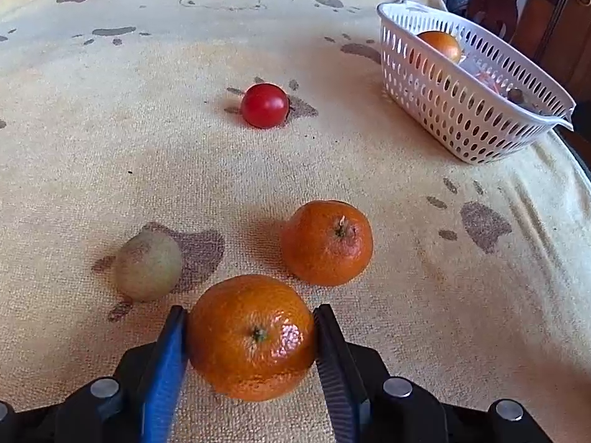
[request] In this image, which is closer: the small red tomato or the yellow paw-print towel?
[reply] yellow paw-print towel
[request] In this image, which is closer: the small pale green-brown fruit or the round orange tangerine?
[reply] round orange tangerine
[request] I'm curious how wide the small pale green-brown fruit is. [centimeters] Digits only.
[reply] 3.0
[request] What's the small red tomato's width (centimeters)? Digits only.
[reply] 3.2
